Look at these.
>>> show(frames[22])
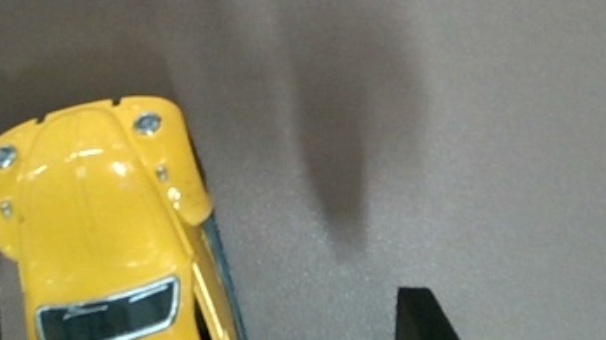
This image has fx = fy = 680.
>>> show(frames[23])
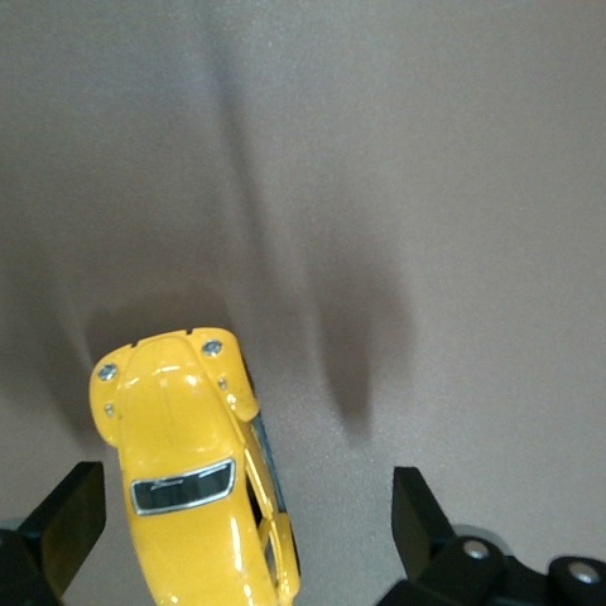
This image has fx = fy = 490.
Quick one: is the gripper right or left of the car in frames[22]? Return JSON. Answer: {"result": "right"}
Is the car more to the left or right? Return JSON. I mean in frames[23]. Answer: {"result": "left"}
